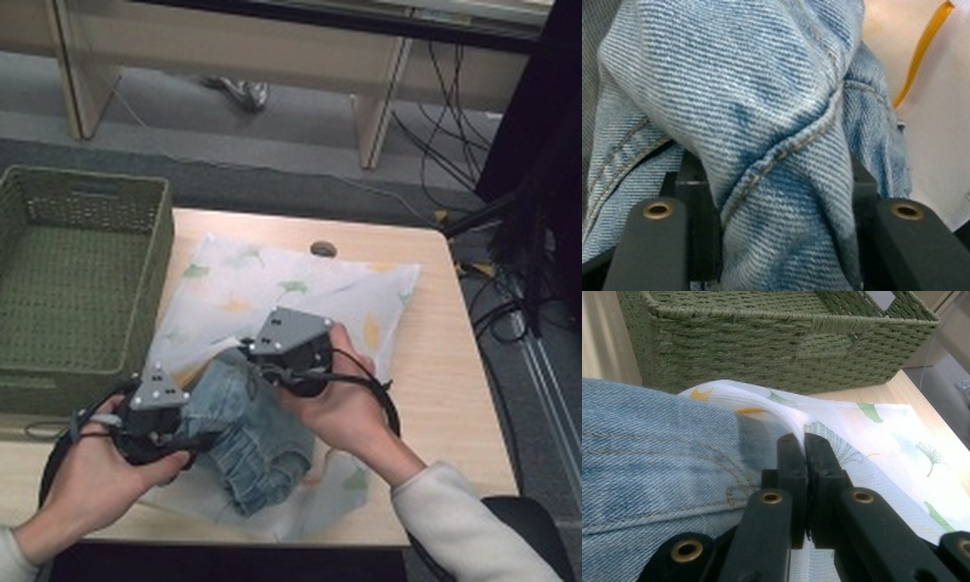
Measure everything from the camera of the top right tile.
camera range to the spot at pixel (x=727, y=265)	7.5 cm.
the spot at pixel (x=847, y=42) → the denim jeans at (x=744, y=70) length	3.2 cm.
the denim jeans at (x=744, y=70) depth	7.2 cm.
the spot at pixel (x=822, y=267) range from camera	7.1 cm.
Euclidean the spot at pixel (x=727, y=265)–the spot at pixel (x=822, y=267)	1.9 cm.
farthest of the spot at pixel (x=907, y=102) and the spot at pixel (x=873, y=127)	The spot at pixel (x=907, y=102).
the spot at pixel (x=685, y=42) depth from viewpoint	7.1 cm.
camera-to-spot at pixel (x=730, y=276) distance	7.5 cm.
